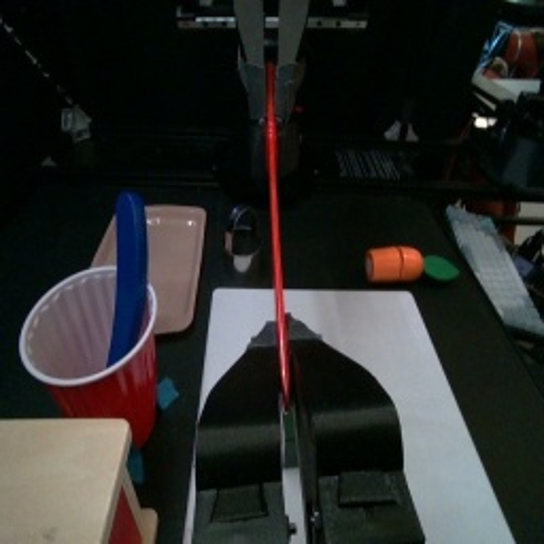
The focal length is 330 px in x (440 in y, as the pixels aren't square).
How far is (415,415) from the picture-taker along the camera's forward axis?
0.349m

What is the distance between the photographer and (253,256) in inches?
18.82

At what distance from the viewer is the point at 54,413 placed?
0.330 meters

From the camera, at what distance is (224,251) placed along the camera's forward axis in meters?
0.506

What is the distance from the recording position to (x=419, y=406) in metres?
0.356

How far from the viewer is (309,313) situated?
0.438 m

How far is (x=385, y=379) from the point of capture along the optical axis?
1.242 ft
